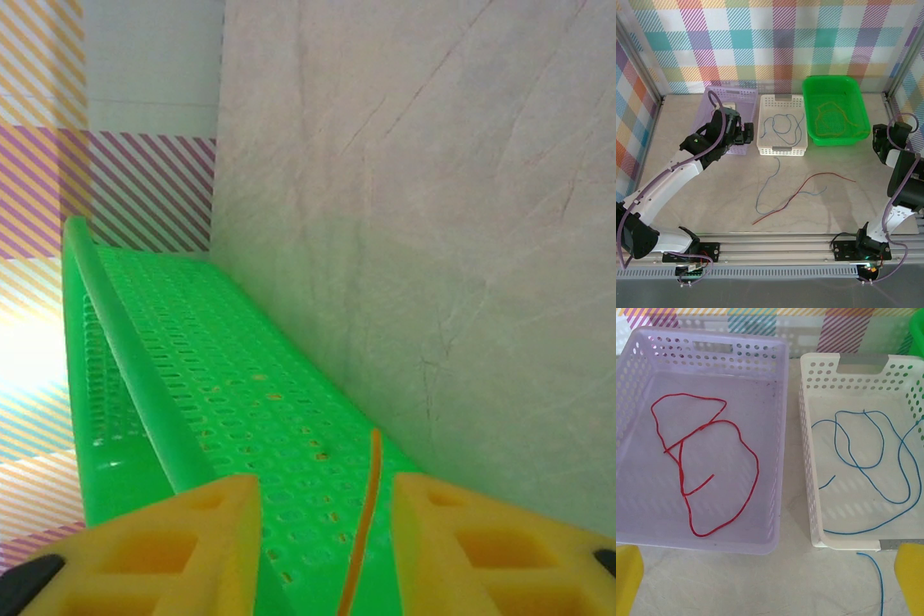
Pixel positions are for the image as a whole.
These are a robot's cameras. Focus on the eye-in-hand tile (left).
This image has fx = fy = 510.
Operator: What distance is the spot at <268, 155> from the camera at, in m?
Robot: 0.282 meters
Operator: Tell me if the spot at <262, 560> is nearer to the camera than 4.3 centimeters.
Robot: No
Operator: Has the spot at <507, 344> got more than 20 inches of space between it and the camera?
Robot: No
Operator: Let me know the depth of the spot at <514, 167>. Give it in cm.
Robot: 14.7 centimeters
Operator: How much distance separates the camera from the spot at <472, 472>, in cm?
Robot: 17.2 centimeters
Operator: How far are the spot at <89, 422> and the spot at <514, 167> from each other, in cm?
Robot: 36.2 centimeters
